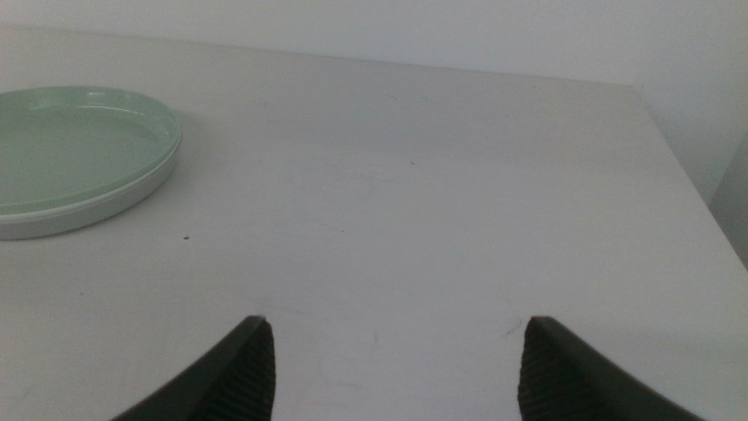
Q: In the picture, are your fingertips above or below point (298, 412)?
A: above
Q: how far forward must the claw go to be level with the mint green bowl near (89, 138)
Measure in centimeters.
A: 31.5
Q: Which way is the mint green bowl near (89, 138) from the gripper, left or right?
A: left
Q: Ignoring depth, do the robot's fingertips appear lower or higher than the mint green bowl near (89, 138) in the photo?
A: lower
